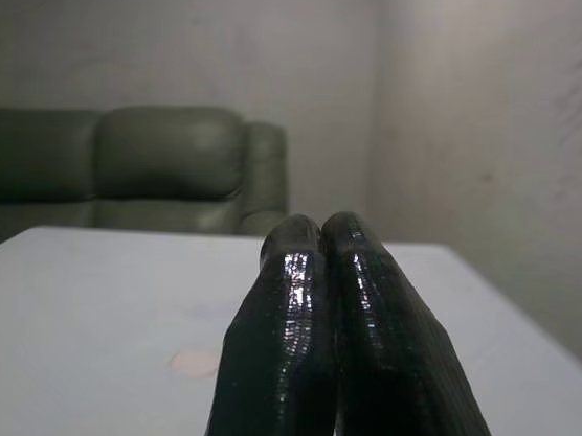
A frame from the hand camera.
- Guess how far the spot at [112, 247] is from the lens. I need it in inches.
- Roughly 33in from the viewpoint.
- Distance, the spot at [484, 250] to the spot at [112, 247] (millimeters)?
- About 741mm, straight-line.
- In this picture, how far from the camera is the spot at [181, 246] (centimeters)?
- That's 84cm.
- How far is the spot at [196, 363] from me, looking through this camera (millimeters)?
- About 411mm from the camera.
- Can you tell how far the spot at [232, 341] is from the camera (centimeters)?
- The depth is 6cm.
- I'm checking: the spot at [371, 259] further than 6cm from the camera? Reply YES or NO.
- YES
